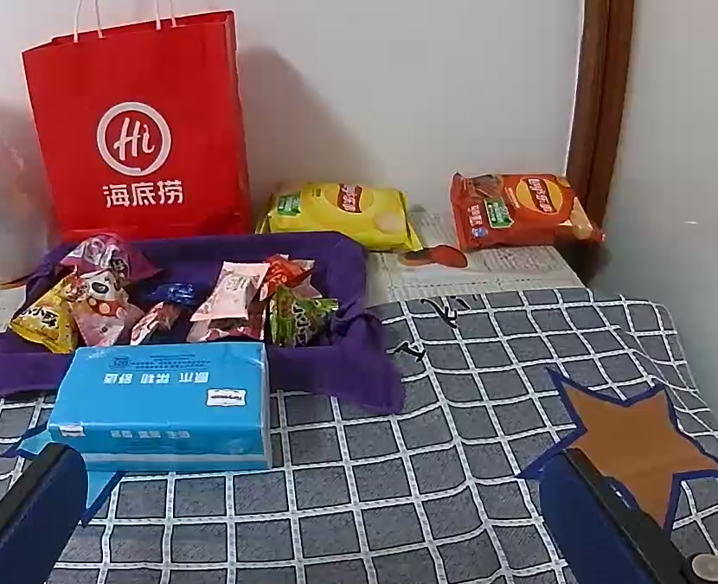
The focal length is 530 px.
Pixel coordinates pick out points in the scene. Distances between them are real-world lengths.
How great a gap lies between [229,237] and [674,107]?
0.547 metres

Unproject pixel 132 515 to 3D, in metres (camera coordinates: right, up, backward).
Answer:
(-0.154, -0.155, -0.322)

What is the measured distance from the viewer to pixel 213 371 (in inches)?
14.27

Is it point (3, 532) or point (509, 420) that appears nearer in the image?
point (3, 532)

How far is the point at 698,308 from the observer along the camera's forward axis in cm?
52.1

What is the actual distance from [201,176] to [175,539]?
374 millimetres

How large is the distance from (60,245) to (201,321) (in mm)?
247

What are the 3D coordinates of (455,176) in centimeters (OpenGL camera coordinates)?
(13.1, 15.4, -69.9)

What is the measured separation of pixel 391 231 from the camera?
61.3 centimetres

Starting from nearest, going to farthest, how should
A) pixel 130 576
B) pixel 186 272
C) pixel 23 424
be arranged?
pixel 130 576
pixel 23 424
pixel 186 272

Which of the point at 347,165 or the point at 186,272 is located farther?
the point at 347,165

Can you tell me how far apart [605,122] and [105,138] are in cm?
63.4

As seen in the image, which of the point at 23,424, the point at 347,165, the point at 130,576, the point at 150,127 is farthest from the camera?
the point at 347,165

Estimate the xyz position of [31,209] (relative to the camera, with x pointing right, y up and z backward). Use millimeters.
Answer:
(-387, 100, -543)

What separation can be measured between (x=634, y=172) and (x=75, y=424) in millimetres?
688

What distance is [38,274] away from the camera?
49.5 cm

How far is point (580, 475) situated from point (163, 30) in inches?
20.26

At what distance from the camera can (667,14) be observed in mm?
498

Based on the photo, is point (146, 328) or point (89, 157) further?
point (89, 157)

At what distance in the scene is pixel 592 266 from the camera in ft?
2.483

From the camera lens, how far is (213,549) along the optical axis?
0.306 metres

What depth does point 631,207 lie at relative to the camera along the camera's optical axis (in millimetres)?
647

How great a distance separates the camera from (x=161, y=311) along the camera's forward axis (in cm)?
46.4
